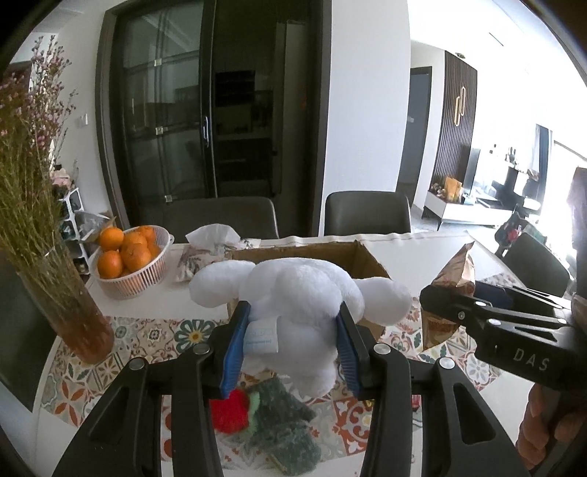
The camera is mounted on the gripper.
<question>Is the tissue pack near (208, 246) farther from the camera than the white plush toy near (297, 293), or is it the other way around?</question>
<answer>tissue pack</answer>
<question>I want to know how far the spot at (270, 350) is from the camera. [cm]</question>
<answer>9.2</answer>
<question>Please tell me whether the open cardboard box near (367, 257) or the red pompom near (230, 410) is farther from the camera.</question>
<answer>open cardboard box</answer>
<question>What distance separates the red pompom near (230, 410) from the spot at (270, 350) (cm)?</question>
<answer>21.9</answer>
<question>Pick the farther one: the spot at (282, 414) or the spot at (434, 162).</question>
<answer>spot at (434, 162)</answer>
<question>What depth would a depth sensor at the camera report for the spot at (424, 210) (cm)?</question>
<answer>258.8</answer>
